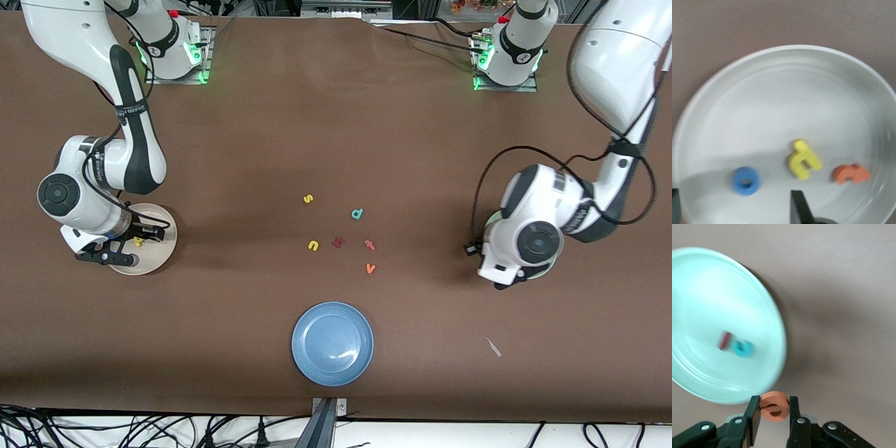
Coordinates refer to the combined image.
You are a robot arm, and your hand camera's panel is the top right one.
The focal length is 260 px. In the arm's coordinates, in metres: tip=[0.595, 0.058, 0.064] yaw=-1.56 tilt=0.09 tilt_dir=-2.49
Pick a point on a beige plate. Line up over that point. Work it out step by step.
Beige plate: at (737, 101)
Where the gripper would land: (736, 163)
Error right in the image ≈ 0.003 m
Error up in the image ≈ 0.055 m
Image right, in the arm's axes = (cos(yaw), sin(yaw)) = (cos(-1.56), sin(-1.56)) = (0.011, -1.000)
Image up, in the arm's axes = (-sin(yaw), cos(yaw)) = (1.000, 0.011)
Move = error right × image right + error up × image up = 0.003 × (0.011, -1.000) + 0.055 × (1.000, 0.011) = (0.055, -0.002) m
New position = tip + move = (0.595, 0.058) + (0.055, -0.002) = (0.650, 0.056) m
Length of the move = √(0.055² + (-0.002)²) = 0.055 m
Lined up to begin with (within 0.02 m)? 0.055 ≥ 0.02, so no
